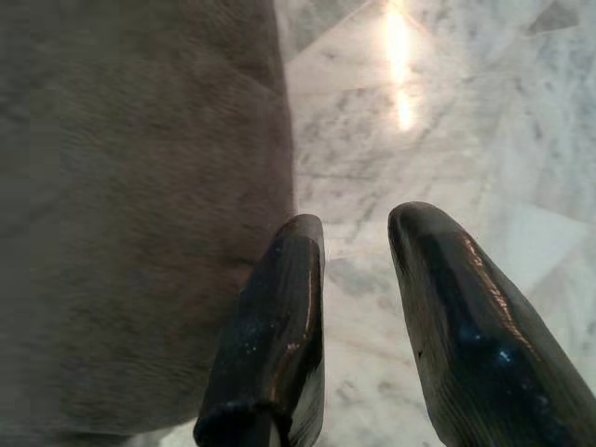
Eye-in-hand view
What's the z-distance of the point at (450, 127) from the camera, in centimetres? Approximately 76.9 centimetres
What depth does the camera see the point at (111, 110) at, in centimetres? Approximately 10.8 centimetres
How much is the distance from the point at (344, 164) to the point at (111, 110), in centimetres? Approximately 61.6 centimetres
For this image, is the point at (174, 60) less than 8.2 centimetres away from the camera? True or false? False
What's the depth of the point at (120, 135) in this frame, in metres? Approximately 0.106 metres
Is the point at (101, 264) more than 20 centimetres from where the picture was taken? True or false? False
